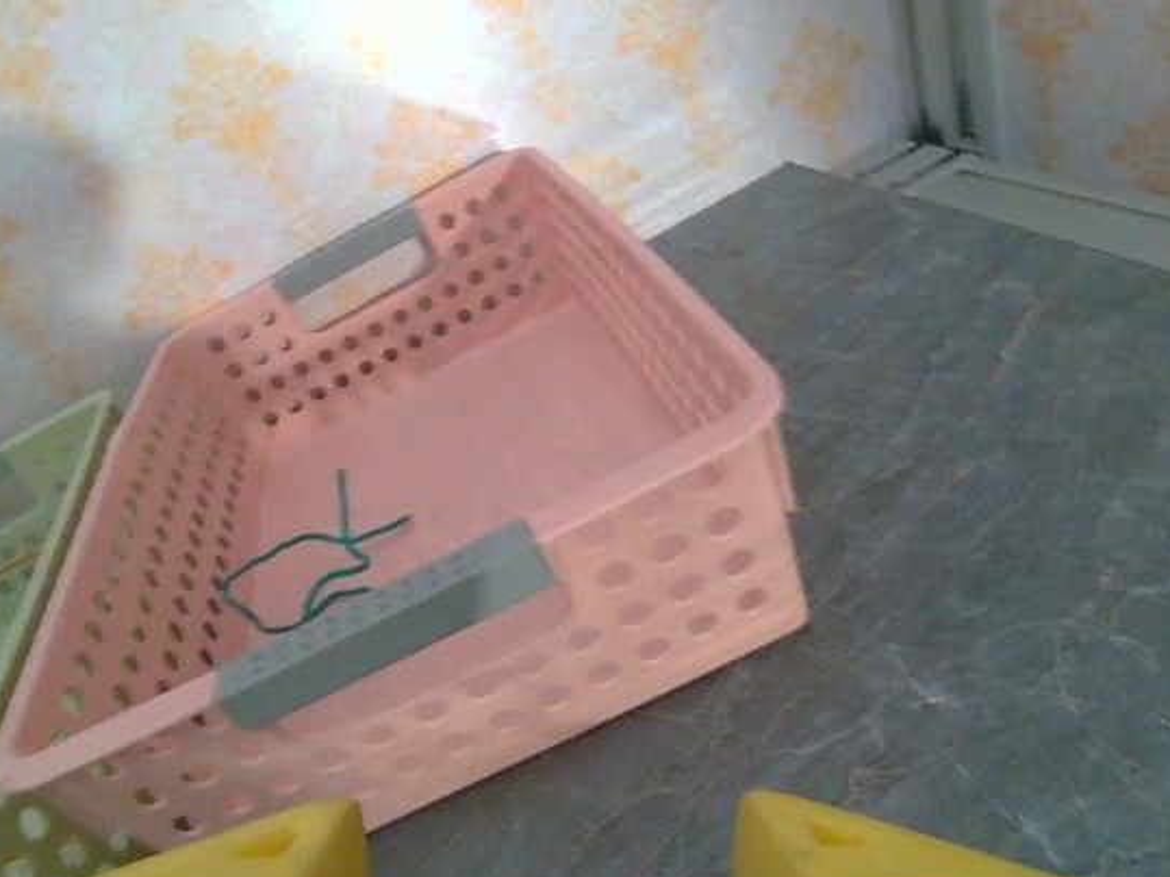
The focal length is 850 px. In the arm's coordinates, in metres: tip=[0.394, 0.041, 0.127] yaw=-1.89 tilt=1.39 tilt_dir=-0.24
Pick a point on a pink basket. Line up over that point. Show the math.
Pink basket: pixel (667, 587)
Where the gripper would land: below the image
Gap right in the image ≈ 0.003 m
Gap up in the image ≈ 0.104 m
Image right, in the arm's axes = (cos(yaw), sin(yaw)) = (cos(-1.89), sin(-1.89)) = (-0.314, -0.949)
Image up, in the arm's axes = (-sin(yaw), cos(yaw)) = (0.949, -0.314)
Move = gap right × image right + gap up × image up = 0.003 × (-0.314, -0.949) + 0.104 × (0.949, -0.314) = (0.098, -0.036) m
New position = tip + move = (0.394, 0.041) + (0.098, -0.036) = (0.492, 0.005) m
Distance to move = √(0.098² + (-0.036)²) = 0.104 m
Lined up before moving (within 0.02 m)? 0.104 ≥ 0.02, so no
